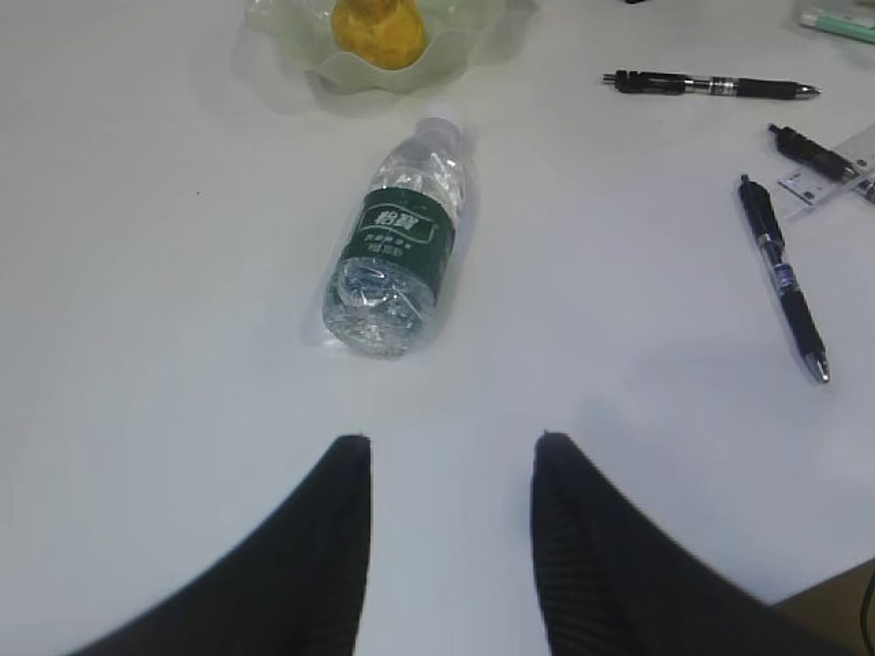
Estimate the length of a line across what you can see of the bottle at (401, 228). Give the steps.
True size ≈ 5.8 cm
Opposite edges: (360, 211), (451, 249)
Size in pixels = √((451 − 360)² + (249 − 211)²) = 99 px
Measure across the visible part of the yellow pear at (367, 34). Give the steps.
True size ≈ 7.0 cm
Opposite edges: (334, 34), (425, 34)
Size in pixels = 425 − 334 = 91 px
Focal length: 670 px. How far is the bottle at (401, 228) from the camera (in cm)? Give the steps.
Depth = focal length × true size ÷ size in pixels = 670 × 5.8 ÷ 99 = 39.3 cm
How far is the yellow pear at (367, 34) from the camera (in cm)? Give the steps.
Depth = focal length × true size ÷ size in pixels = 670 × 7.0 ÷ 91 = 51.5 cm
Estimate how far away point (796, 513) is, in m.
0.324
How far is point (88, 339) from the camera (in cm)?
43.4
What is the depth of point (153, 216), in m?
0.489
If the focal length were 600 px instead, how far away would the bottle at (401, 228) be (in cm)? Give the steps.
Depth = focal length × true size ÷ size in pixels = 600 × 5.8 ÷ 99 = 35.2 cm
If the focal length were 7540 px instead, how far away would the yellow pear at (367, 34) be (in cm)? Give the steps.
Depth = focal length × true size ÷ size in pixels = 7540 × 7.0 ÷ 91 = 580.0 cm
